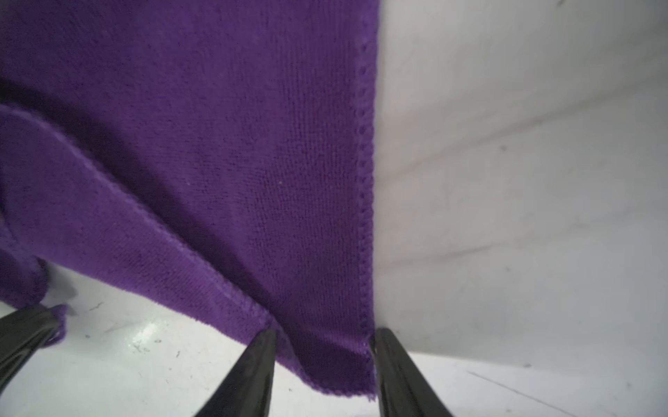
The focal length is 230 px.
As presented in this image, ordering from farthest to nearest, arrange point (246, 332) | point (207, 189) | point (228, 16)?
point (246, 332) > point (207, 189) > point (228, 16)

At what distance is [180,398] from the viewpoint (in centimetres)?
14.2

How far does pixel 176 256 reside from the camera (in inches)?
3.90

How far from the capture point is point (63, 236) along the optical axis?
0.335ft

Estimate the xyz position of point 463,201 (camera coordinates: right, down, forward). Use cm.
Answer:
(4.0, -0.2, 7.0)

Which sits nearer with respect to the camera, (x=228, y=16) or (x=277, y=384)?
(x=228, y=16)

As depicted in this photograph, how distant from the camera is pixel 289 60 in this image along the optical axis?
0.063 meters

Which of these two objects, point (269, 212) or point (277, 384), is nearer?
point (269, 212)

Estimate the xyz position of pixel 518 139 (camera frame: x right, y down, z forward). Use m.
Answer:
(0.050, -0.017, 0.061)

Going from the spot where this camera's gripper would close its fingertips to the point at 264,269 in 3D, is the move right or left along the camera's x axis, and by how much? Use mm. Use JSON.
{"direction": "left", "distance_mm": 25}

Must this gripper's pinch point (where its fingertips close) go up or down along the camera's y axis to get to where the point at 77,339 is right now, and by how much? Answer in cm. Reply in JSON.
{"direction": "down", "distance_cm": 2.2}

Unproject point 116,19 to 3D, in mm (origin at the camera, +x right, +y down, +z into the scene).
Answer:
(-60, -50, 67)

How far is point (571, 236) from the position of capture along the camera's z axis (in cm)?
6.7

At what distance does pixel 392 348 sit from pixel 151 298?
108 millimetres

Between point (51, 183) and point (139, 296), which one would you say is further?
point (139, 296)

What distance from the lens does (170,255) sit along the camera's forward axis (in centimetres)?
9.9

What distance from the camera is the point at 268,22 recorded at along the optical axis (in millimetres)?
61

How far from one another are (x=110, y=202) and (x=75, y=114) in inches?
1.21

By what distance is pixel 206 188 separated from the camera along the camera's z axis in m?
0.083

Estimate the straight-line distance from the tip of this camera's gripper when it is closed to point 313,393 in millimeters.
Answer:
43

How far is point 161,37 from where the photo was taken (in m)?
0.066

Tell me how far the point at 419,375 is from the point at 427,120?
69 millimetres

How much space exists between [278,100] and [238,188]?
0.101 feet

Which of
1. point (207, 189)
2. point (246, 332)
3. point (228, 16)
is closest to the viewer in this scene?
point (228, 16)

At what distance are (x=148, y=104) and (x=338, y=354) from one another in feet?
0.365

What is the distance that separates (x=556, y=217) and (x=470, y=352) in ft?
0.182

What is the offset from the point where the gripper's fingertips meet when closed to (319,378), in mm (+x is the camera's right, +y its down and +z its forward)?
(-5, 22, 12)
